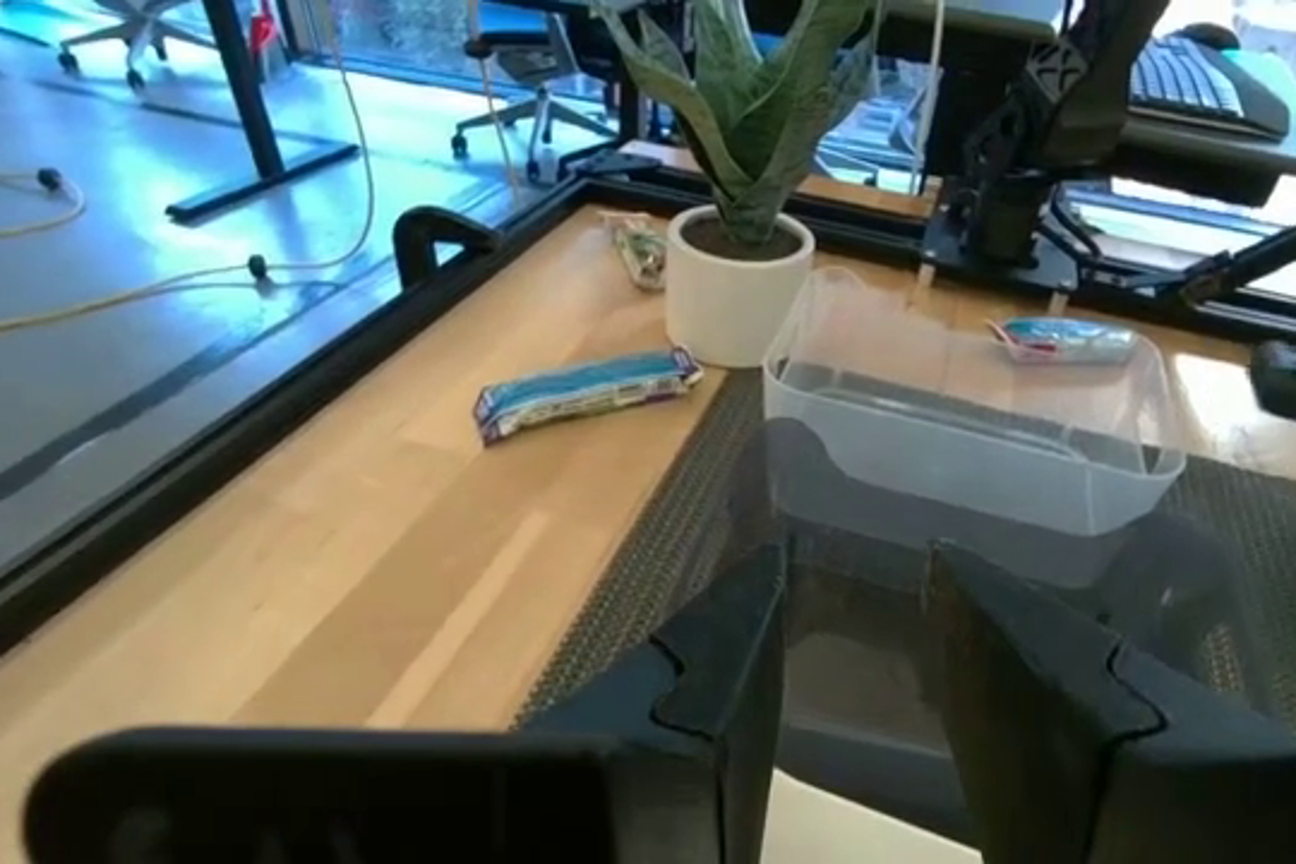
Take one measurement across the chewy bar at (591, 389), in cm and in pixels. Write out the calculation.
Physical span ≈ 13.6 cm
Edge pixels: (475, 419), (696, 363)
Span in pixels = √((696 - 475)² + (419 - 363)²) = 228 px
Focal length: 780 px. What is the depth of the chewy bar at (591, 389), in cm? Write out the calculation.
Distance from the camera = focal length × physical span / span in pixels = 780 × 13.6 / 228 = 46.5 cm
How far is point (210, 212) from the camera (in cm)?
246.2
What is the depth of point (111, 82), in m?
3.262
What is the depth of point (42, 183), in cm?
247.9
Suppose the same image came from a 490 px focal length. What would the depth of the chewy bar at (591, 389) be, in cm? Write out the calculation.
Distance from the camera = focal length × physical span / span in pixels = 490 × 13.6 / 228 = 29.2 cm
